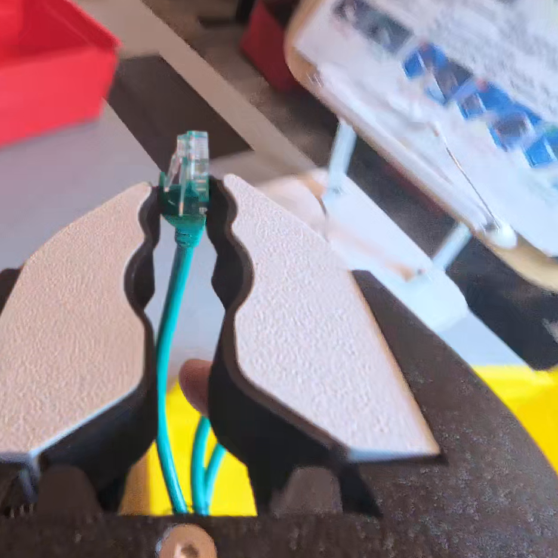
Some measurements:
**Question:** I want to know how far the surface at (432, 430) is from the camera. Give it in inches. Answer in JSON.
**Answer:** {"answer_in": 2.9}

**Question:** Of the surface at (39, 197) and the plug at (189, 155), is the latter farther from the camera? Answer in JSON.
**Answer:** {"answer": false}

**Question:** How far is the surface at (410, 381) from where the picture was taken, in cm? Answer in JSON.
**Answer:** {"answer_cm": 8.0}

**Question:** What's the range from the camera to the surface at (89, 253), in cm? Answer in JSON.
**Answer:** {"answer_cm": 9.4}

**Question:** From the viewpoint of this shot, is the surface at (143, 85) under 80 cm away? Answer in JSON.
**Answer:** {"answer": true}

